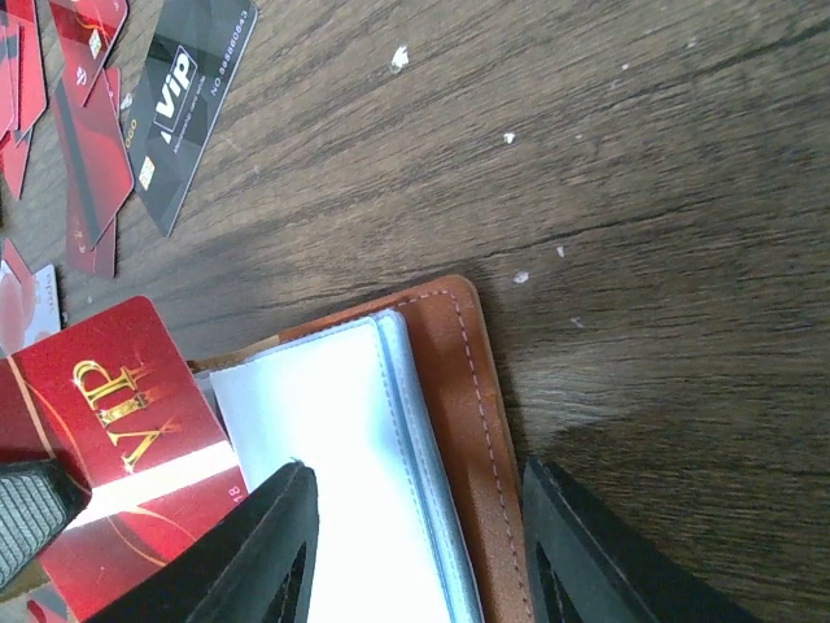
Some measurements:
Up/down (gripper camera) from the tool axis to the black VIP card located at 200,39: Up
move to the red credit card located at 87,25 in tool frame: 14.4cm left, 9.2cm up and 17.3cm forward
the gold-printed red card located at 122,414 z distance from camera: 12.1cm
the black VIP card located at 200,39 horizontal offset from tool tip: 7.2cm left
the gold-printed red card located at 122,414 side-to-side offset from the jaws: 7.2cm left
